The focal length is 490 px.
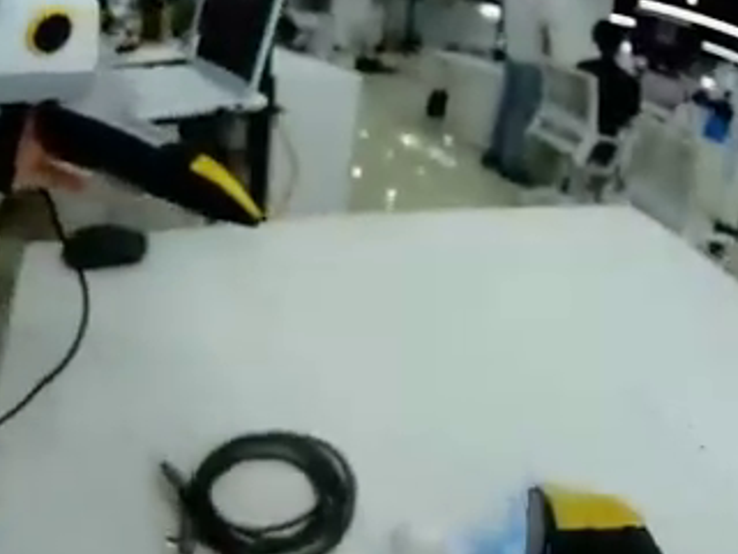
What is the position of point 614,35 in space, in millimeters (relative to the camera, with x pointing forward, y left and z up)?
(2448, -1585, 1401)

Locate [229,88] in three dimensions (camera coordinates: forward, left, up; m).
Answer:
(0.664, 0.194, 0.280)

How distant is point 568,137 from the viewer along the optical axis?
108.11 inches

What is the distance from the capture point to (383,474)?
32.3cm

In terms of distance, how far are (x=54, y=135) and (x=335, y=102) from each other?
1.887m

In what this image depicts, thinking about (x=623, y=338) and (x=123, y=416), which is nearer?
(x=123, y=416)

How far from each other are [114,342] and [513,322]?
40.6 centimetres

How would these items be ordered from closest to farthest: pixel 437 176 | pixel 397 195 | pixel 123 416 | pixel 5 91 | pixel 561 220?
pixel 5 91 → pixel 123 416 → pixel 561 220 → pixel 397 195 → pixel 437 176

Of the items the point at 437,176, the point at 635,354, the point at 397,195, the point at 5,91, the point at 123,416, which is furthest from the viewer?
the point at 437,176

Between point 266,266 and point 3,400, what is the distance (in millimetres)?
311

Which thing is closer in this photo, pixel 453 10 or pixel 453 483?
pixel 453 483

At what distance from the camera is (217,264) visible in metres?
0.517

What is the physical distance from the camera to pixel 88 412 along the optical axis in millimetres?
306

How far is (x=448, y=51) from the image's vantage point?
4.879 meters

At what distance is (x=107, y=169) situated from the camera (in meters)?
0.227

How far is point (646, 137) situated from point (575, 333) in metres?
2.085

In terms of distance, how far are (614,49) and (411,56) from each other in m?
3.179

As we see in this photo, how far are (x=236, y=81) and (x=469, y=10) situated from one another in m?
5.150

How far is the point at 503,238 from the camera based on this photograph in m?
0.719

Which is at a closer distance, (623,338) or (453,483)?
(453,483)

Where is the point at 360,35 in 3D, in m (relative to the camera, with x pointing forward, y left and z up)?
(5.244, -0.037, 2.787)

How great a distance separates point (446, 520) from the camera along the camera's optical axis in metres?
0.297

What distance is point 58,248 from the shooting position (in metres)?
0.488
